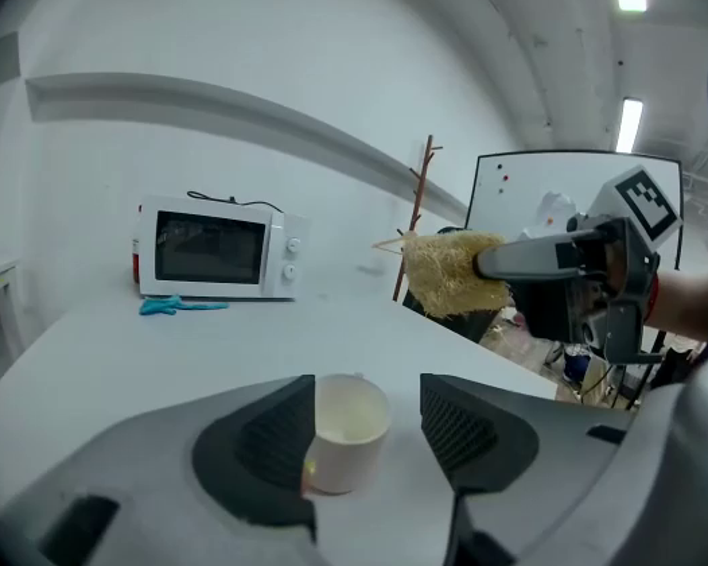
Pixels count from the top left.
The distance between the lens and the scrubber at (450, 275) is 148mm.
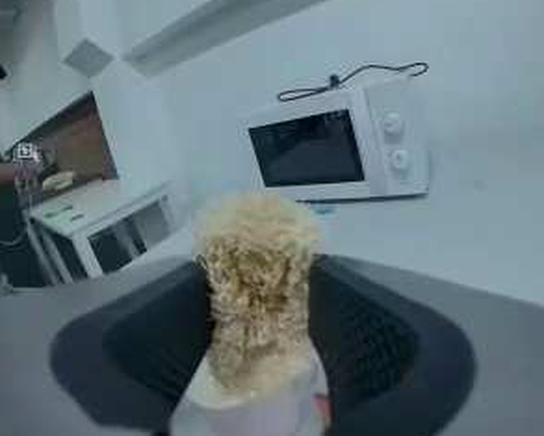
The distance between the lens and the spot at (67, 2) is 1023mm.
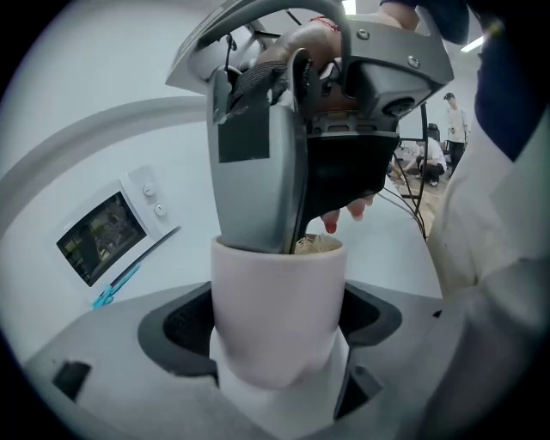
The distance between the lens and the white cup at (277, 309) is 46mm.
